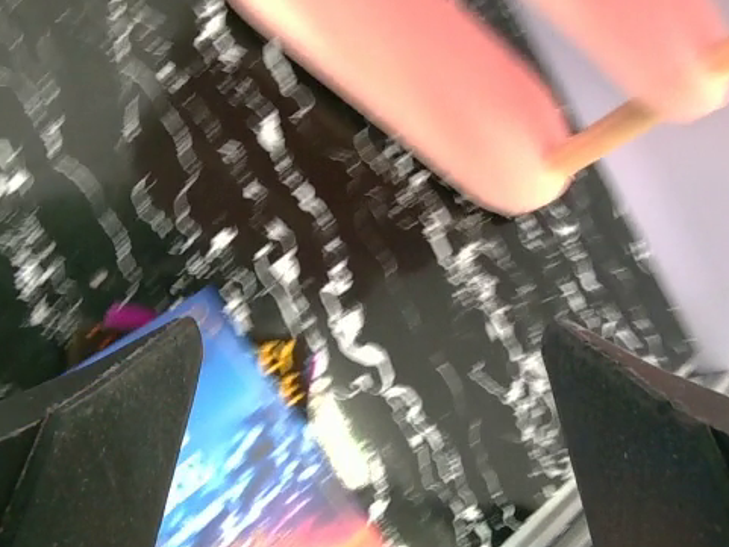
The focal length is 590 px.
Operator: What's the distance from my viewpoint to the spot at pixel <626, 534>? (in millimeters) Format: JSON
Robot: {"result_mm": 104}
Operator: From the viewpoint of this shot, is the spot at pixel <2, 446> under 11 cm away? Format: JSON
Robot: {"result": true}
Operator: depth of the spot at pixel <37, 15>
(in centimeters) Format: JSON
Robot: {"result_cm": 38.8}
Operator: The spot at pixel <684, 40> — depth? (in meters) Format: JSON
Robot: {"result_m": 0.421}
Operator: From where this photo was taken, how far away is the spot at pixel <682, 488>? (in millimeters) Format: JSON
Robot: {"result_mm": 85}
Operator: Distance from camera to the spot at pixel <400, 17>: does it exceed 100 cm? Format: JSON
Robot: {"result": false}
